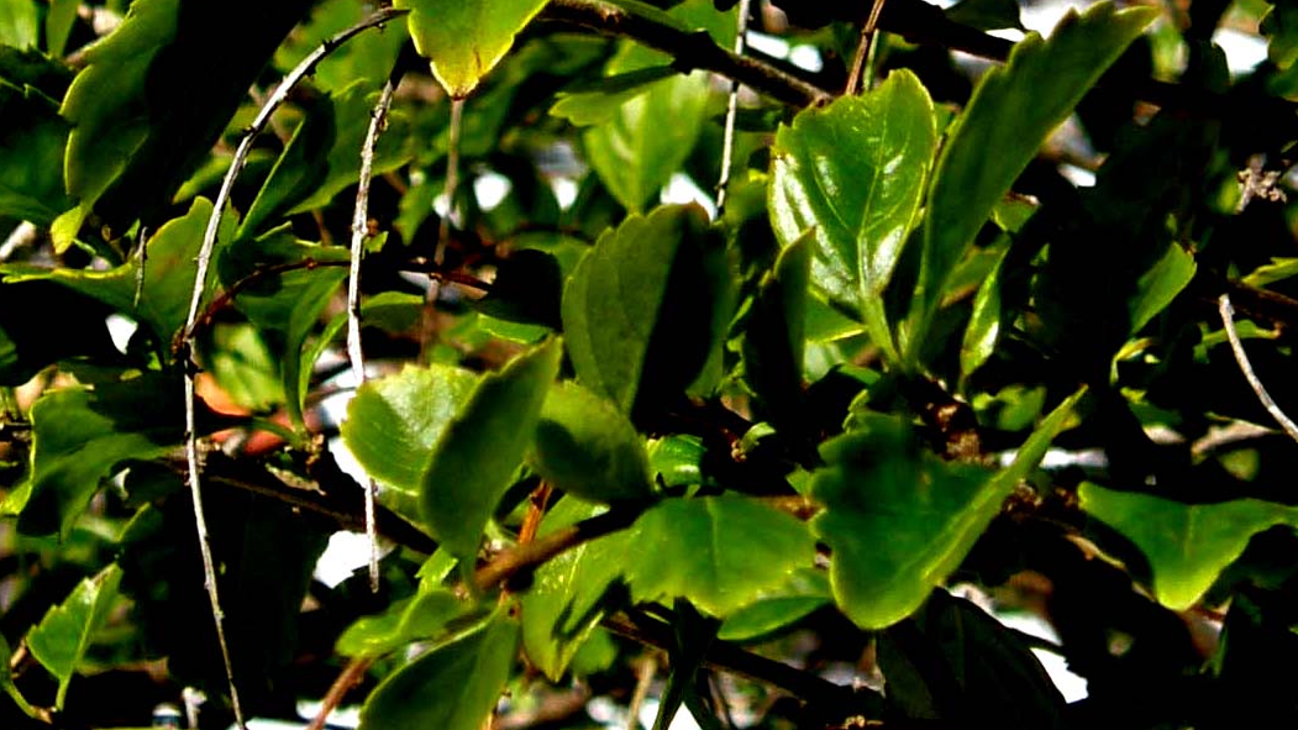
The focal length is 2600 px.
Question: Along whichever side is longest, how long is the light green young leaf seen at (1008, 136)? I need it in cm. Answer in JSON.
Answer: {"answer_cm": 4.7}

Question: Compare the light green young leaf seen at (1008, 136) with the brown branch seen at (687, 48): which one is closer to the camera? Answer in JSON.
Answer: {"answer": "light green young leaf"}

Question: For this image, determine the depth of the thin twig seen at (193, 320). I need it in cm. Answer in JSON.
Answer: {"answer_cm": 34.1}

